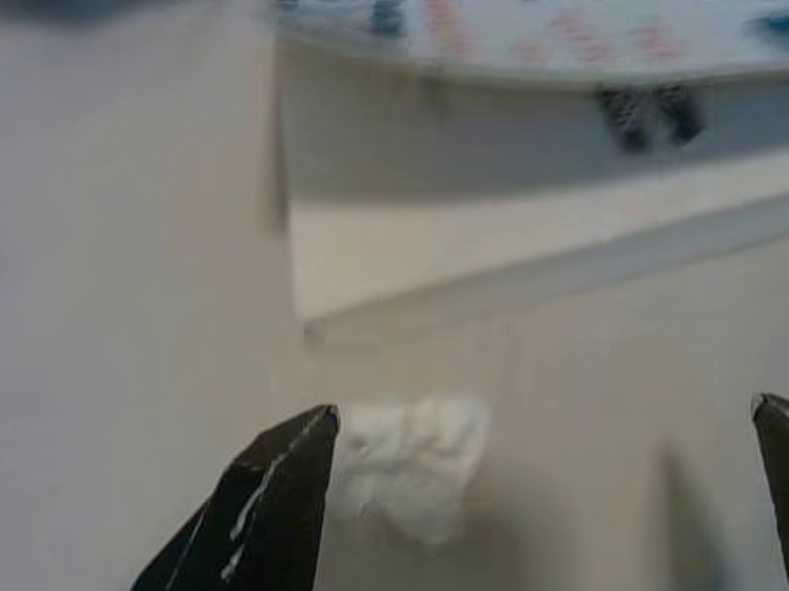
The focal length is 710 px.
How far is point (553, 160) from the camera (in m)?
0.16
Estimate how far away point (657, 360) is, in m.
0.15
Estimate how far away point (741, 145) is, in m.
0.16
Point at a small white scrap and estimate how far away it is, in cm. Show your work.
Pixel: (405, 456)
Opposite edges: (397, 529), (417, 402)
Size in pixels = sqrt((417 - 397)**2 + (529 - 402)**2) = 129 px
Physical size ~ 2.5 cm
Depth = focal length * physical size / size in pixels = 710 * 2.5 / 129 = 13.8 cm
